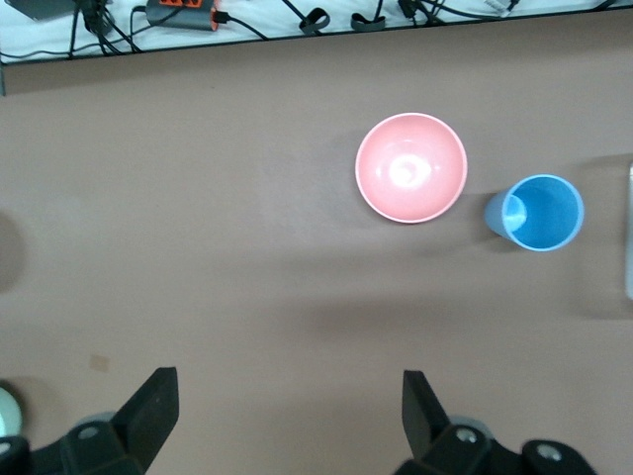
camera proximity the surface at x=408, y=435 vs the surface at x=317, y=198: The surface at x=408, y=435
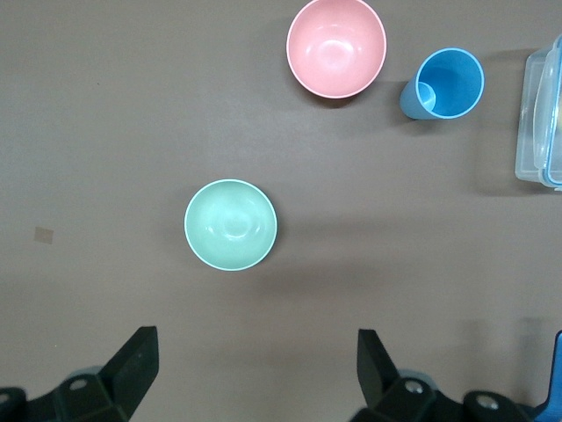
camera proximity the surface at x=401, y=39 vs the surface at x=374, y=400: The surface at x=374, y=400
